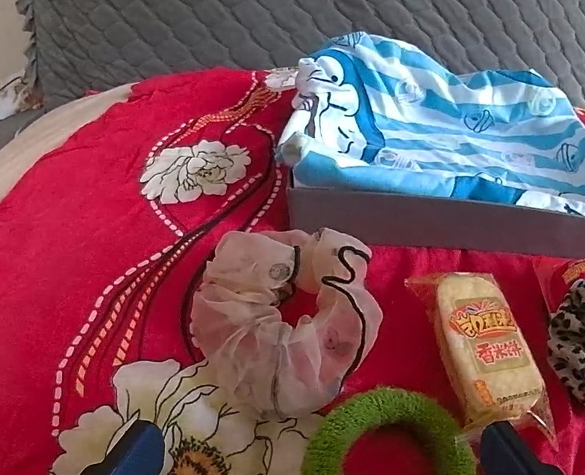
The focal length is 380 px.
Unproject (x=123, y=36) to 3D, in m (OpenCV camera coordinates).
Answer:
(-0.299, -0.370, 0.559)

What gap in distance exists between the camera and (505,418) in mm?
116

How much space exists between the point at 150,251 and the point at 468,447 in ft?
0.650

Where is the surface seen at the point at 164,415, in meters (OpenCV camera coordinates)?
(-0.057, 0.074, 0.144)

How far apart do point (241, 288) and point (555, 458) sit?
0.158 meters

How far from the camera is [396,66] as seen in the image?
353mm

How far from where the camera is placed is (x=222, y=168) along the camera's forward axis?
297 millimetres

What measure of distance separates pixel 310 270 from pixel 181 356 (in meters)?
0.074

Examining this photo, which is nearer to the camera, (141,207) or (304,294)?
(304,294)

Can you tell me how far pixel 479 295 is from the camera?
0.165m

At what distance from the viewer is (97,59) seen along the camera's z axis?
1.888 ft

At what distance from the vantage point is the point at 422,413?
13.4 cm

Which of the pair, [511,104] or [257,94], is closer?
[511,104]

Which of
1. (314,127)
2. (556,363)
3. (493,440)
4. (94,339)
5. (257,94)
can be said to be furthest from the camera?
(257,94)

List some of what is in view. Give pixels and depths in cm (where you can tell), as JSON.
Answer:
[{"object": "yellow rice-cracker packet", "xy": [490, 347], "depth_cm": 14.2}, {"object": "sheer pink scrunchie", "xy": [284, 323]}]

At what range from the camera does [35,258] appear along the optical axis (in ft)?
0.710

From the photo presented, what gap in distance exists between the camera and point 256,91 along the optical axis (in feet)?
1.471

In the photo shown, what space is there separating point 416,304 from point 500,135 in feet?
0.911
